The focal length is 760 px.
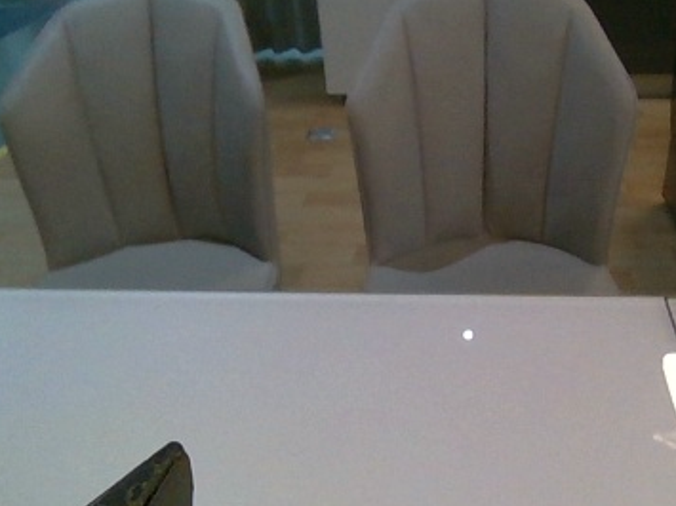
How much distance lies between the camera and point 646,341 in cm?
70.6

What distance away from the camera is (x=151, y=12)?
125.1 cm

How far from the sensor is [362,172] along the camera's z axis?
3.998ft

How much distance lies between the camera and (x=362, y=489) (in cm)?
57.7

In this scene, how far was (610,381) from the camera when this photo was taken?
659 mm

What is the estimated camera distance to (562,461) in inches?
22.85

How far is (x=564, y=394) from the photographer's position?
25.58 inches

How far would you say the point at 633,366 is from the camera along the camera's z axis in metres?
0.675
